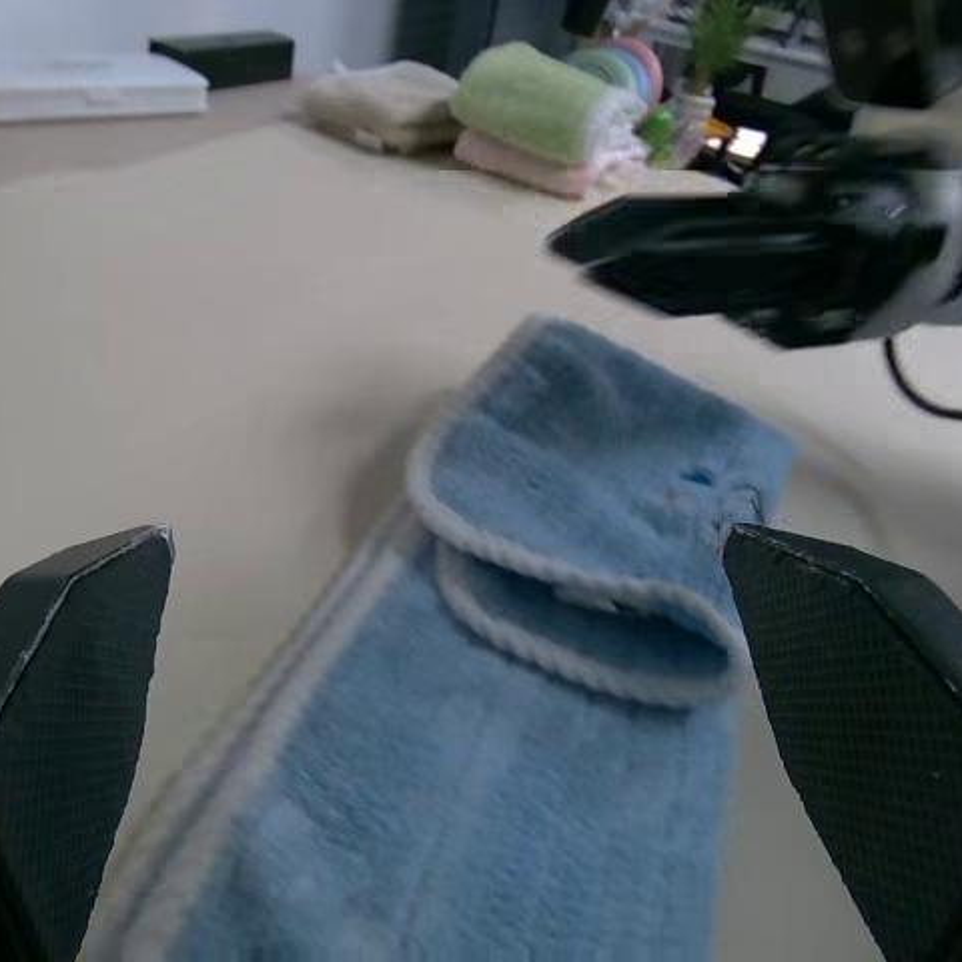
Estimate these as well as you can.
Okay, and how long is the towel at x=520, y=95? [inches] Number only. 5
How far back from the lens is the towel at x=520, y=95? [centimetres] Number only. 60
